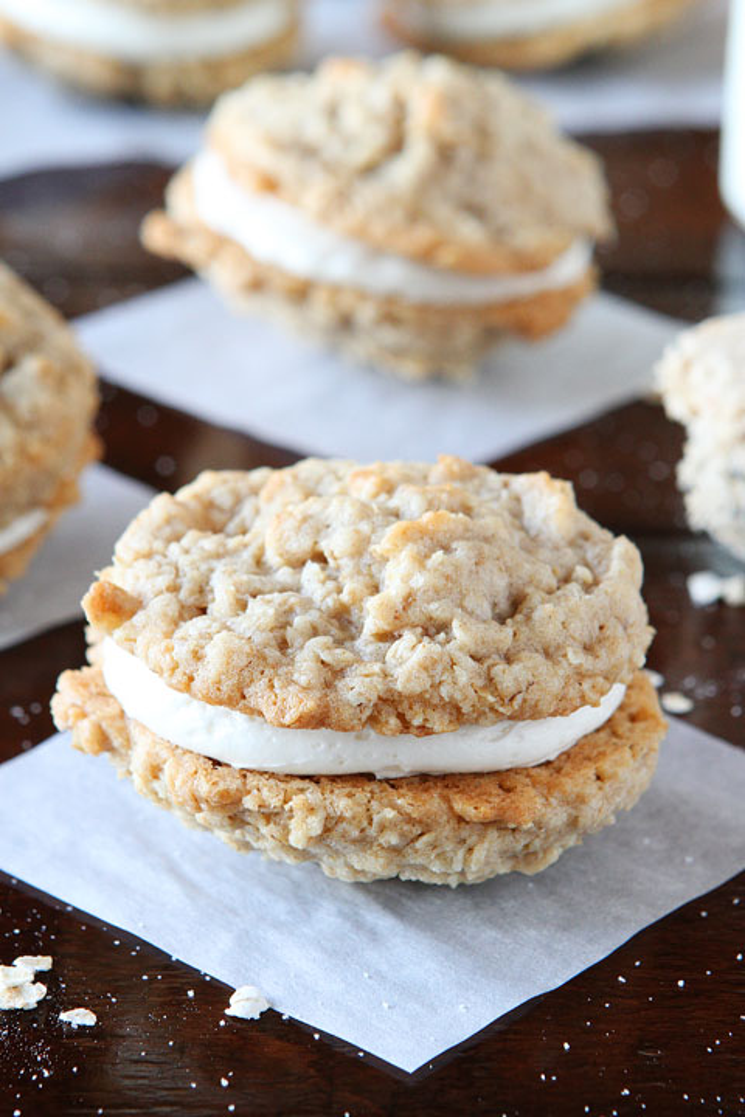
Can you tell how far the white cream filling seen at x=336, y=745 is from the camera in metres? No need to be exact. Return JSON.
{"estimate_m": 0.29}
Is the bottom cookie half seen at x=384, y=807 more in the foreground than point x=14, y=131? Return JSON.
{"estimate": true}
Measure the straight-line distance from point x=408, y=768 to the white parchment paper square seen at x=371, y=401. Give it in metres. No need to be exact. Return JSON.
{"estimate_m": 0.16}
